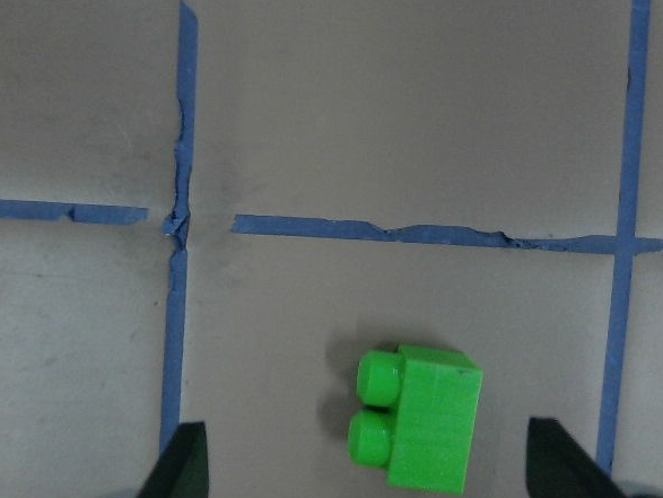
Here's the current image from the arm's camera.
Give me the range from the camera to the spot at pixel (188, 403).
Approximately 28.6 centimeters.
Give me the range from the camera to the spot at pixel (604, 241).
Approximately 28.6 centimeters.
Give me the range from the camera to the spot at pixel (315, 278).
Approximately 28.4 centimeters.
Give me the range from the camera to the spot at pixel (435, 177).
Approximately 28.2 centimeters.
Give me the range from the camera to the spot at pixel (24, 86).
Approximately 27.3 centimeters.
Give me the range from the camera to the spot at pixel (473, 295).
Approximately 28.7 centimeters.
